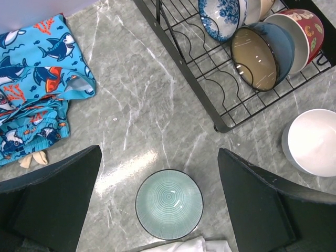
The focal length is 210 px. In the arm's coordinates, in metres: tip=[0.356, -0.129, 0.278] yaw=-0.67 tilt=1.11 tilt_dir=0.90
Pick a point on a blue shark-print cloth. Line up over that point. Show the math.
Blue shark-print cloth: at (36, 79)
Spot straight below the gripper: (166, 166)
Gap right in the picture ≈ -0.262 m
Gap up in the picture ≈ 0.169 m
Picture right, in the arm's axes = (cos(yaw), sin(yaw)) = (cos(-0.67), sin(-0.67)) = (0.784, -0.621)
Picture up, in the arm's axes = (-sin(yaw), cos(yaw)) = (0.621, 0.784)
Move = gap right * picture right + gap up * picture up = -0.262 * (0.784, -0.621) + 0.169 * (0.621, 0.784) = (-0.100, 0.295) m
Target = tip + move = (0.356, -0.129) + (-0.100, 0.295) = (0.256, 0.166) m
Length of the move = sqrt((-0.100)^2 + 0.295^2) = 0.311 m
Lined up to begin with (within 0.02 m)? 0.311 >= 0.02, so no
